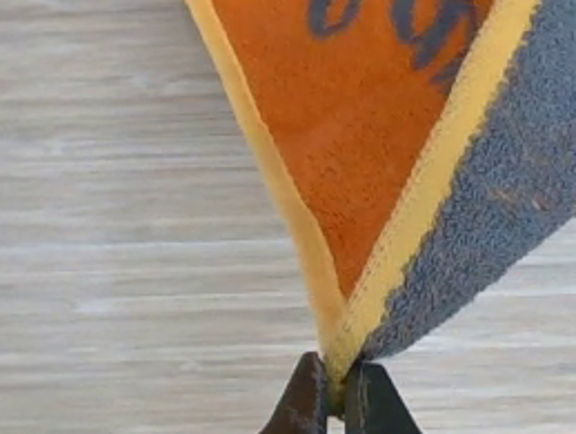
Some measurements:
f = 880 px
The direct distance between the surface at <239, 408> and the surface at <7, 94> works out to 12 cm.
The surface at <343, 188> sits 26 cm from the camera.
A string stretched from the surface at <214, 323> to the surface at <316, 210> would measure 6 cm.
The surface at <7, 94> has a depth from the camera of 27 cm.
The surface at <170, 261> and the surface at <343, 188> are 6 cm apart.
